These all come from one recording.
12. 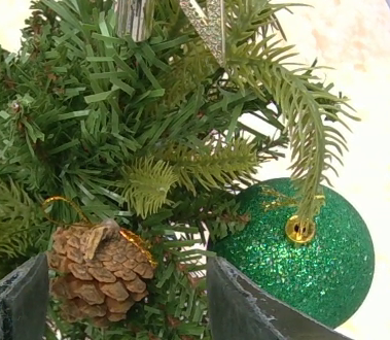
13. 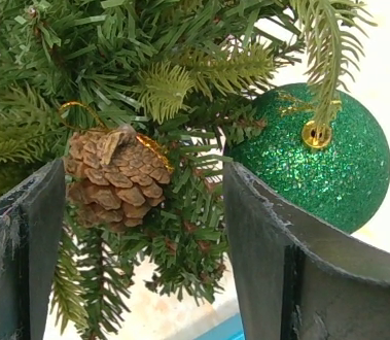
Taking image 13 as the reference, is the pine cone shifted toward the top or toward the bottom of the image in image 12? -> toward the bottom
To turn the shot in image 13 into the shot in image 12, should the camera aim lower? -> no
